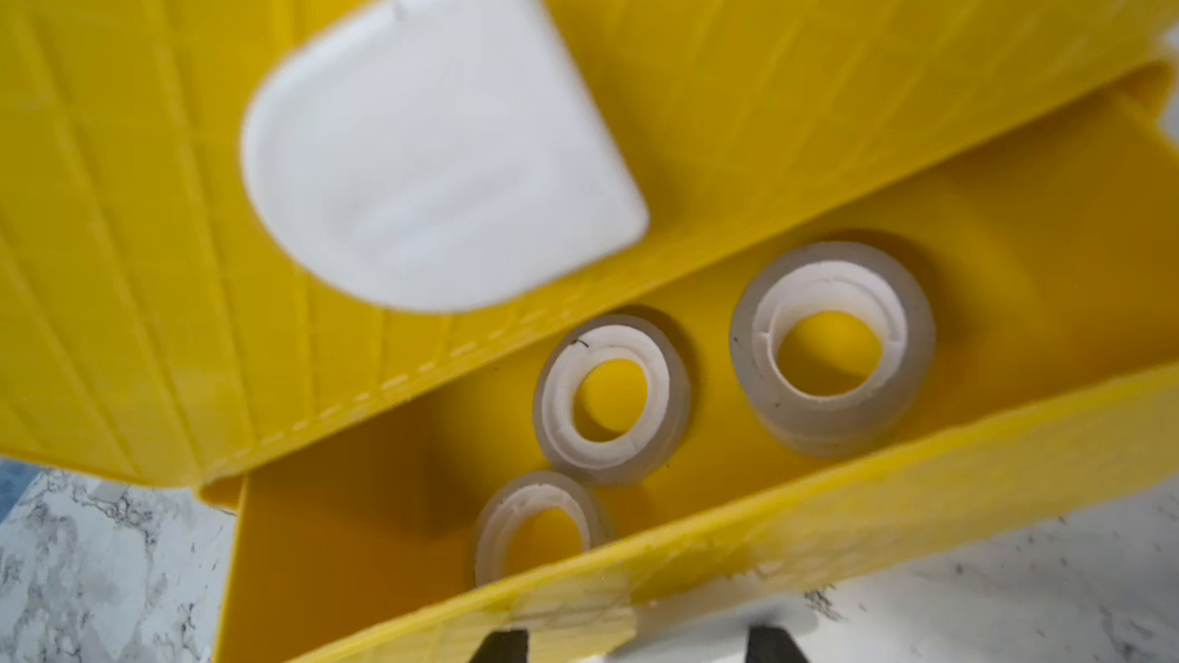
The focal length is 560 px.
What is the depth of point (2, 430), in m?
0.088
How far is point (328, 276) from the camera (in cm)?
6.6
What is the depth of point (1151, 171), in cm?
9.4
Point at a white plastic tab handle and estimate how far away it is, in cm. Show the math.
Location: (434, 170)
Edge pixels: (271, 233), (580, 77)
Size in the image = sqrt((580 - 271)^2 + (233 - 77)^2) = 346 px
Real size ≈ 3.6 cm
Distance = focal length * real size / size in the image = 560 * 3.6 / 346 = 5.8 cm
